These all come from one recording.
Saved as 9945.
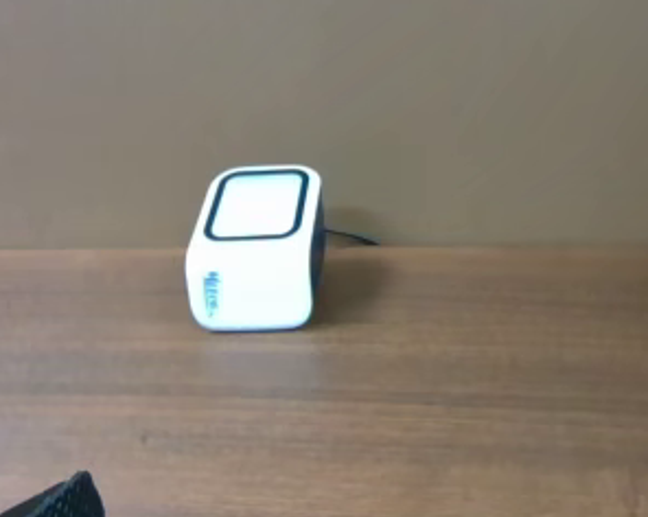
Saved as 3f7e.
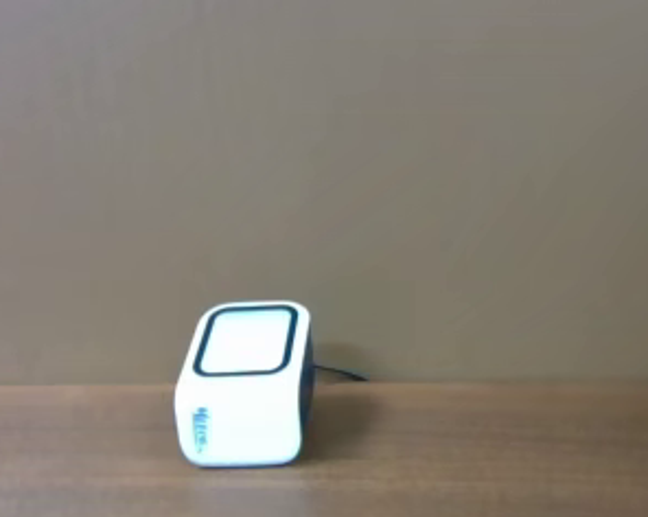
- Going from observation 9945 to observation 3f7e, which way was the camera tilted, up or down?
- Up.
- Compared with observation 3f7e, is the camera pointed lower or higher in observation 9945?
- Lower.
